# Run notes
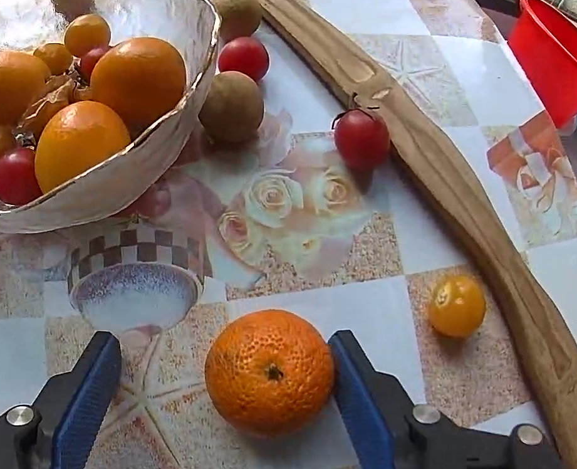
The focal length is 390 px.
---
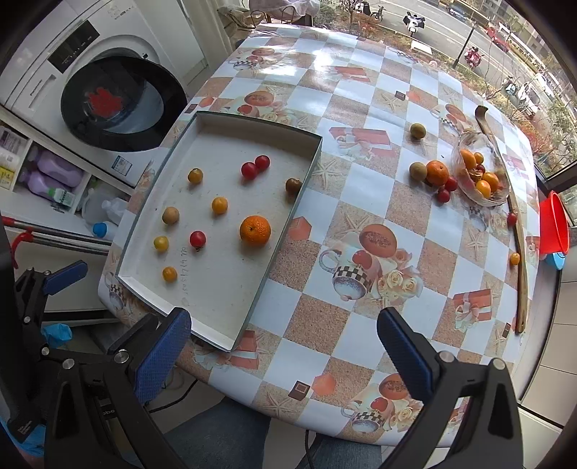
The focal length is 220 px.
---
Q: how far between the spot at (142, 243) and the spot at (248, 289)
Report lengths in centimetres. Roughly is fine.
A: 19 centimetres.
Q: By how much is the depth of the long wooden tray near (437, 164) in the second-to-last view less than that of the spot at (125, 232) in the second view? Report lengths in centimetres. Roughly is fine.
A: 16 centimetres.
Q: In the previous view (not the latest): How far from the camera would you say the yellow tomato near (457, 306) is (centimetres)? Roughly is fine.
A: 12 centimetres.
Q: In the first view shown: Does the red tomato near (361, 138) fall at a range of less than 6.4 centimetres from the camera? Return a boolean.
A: False
